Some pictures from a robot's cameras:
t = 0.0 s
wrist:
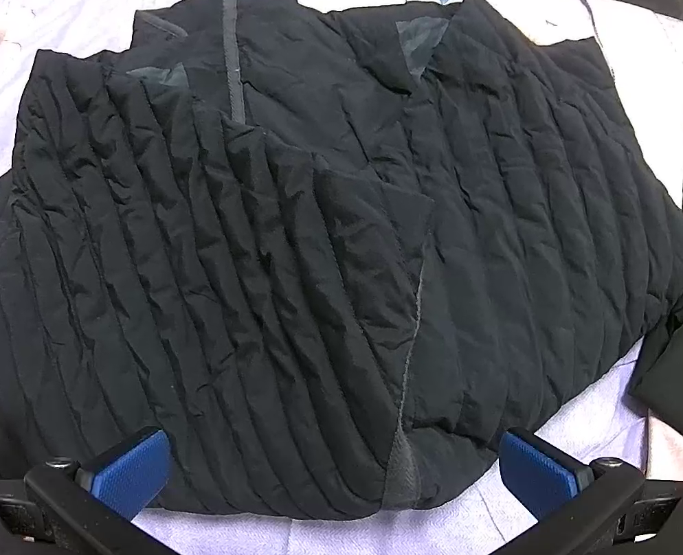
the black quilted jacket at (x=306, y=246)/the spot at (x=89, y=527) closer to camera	spot at (x=89, y=527)
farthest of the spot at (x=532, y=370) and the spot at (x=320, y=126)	spot at (x=320, y=126)
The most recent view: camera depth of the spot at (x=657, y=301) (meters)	0.30
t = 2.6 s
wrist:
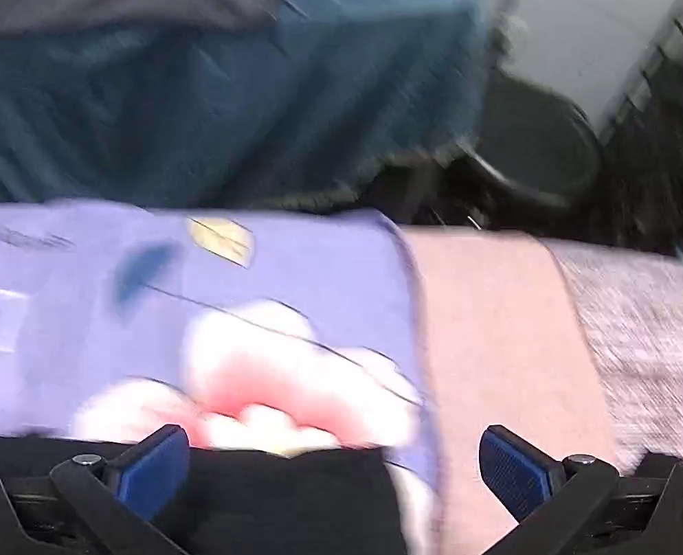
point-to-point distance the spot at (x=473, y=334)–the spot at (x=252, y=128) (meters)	0.46
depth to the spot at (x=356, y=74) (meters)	0.59
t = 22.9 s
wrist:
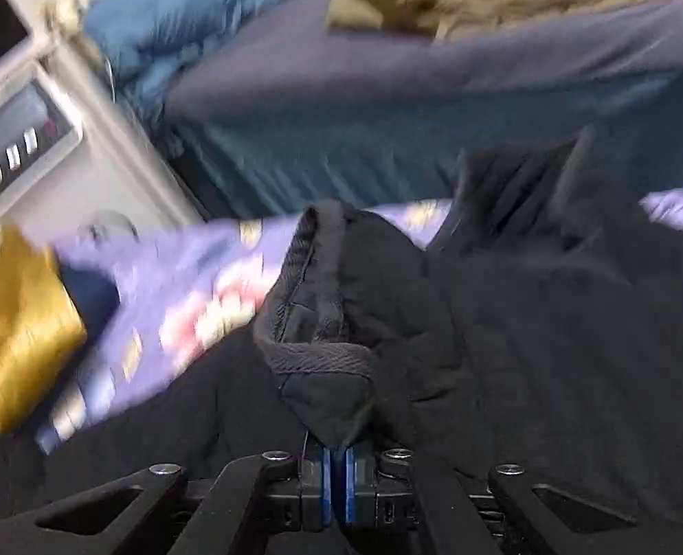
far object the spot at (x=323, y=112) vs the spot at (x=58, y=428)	spot at (x=323, y=112)
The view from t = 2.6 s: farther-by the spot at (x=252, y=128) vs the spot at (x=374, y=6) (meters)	0.12
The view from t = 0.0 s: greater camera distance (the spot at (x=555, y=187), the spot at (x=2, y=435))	spot at (x=555, y=187)
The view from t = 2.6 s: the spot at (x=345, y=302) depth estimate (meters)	0.26
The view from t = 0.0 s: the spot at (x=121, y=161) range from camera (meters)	0.26
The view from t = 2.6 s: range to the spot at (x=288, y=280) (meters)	0.27
